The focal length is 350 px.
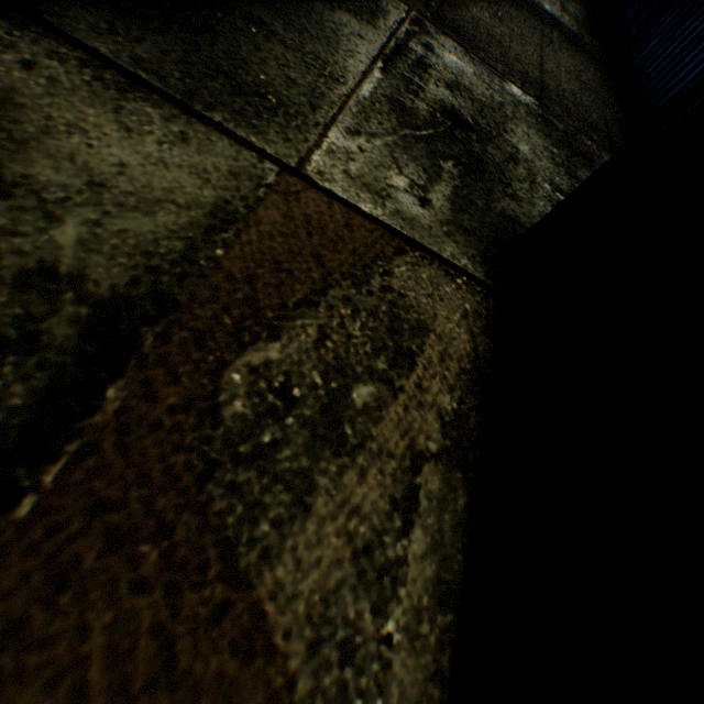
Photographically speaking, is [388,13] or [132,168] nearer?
[132,168]

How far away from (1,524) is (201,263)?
134cm

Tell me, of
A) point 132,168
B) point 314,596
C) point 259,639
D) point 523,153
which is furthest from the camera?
point 523,153

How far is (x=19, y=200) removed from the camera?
1676 mm

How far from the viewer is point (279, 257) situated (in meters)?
2.13

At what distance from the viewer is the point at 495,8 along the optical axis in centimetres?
630

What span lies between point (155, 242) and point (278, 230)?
0.70m

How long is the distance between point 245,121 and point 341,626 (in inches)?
121

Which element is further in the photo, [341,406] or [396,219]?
[396,219]

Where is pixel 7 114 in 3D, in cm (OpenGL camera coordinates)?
(-180, 124, -184)

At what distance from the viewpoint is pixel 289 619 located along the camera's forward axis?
1.40 meters

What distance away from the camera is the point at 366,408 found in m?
1.93

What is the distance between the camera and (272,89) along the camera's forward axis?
2.79 m

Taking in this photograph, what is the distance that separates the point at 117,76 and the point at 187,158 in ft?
2.40

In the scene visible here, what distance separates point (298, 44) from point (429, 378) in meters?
3.31

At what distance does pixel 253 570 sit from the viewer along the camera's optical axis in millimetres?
1421

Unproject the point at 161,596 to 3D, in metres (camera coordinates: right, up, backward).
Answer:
(-0.69, -0.89, -1.28)

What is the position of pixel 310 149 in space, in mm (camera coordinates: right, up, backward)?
(-313, 1539, -2670)

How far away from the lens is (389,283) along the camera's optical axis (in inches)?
94.3

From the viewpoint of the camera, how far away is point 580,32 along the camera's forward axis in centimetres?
824

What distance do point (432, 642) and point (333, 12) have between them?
543cm

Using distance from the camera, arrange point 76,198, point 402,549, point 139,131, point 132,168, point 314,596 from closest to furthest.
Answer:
point 314,596
point 402,549
point 76,198
point 132,168
point 139,131

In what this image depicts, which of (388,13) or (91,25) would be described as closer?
(91,25)
